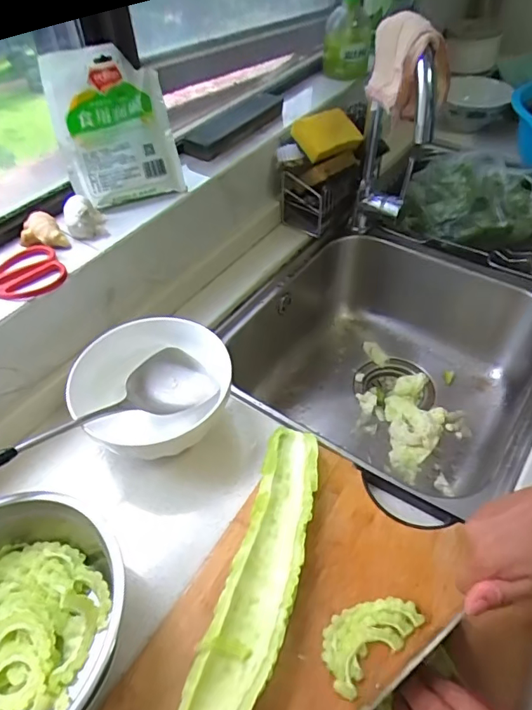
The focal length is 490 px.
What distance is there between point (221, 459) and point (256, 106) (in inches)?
21.62

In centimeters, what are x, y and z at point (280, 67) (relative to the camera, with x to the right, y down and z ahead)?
(2.8, -53.9, 92.3)

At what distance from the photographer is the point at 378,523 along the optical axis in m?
0.49

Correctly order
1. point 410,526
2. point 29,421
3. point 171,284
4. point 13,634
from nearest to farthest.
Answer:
point 13,634, point 410,526, point 29,421, point 171,284

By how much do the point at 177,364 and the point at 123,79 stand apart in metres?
0.35

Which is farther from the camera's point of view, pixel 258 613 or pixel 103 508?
pixel 103 508

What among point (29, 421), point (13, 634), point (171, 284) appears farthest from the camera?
point (171, 284)

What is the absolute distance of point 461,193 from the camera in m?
0.82

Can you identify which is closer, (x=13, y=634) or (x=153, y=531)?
(x=13, y=634)

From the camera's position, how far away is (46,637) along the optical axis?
405 mm

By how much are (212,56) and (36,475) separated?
87.9cm

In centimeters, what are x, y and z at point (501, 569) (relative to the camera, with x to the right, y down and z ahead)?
(17.1, 15.6, 35.7)

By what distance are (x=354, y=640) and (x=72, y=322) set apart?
46.8 centimetres

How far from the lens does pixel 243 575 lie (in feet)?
1.44

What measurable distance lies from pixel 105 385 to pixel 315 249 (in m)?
0.44

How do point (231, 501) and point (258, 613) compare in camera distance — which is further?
point (231, 501)

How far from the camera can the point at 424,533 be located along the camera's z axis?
1.569ft

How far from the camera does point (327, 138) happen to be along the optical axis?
0.72 meters

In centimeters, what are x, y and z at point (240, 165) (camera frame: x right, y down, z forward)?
(-3.6, -27.2, 70.7)

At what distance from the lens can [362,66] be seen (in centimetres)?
85.3

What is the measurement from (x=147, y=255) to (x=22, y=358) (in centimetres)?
20.0

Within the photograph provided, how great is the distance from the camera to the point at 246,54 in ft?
3.16

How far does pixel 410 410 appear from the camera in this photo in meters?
0.81
